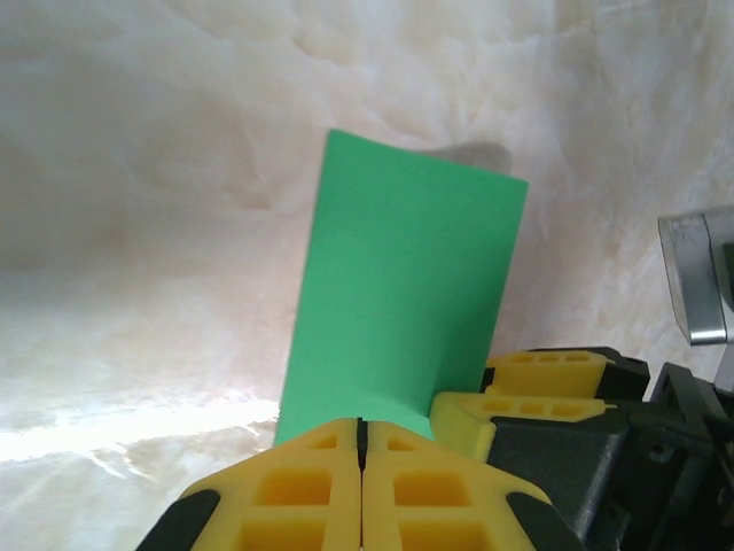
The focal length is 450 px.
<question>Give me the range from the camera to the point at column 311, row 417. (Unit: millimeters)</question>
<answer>It's about 158 millimeters away.</answer>
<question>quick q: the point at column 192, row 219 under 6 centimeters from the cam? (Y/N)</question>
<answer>N.</answer>
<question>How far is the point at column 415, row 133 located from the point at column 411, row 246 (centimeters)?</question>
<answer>About 3.8 centimeters apart.</answer>
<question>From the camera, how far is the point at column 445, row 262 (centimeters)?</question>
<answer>Around 16.5 centimeters.</answer>
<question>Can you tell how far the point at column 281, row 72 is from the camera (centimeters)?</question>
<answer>It's roughly 12.0 centimeters from the lens.</answer>
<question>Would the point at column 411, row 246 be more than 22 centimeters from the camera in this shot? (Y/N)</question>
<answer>N.</answer>
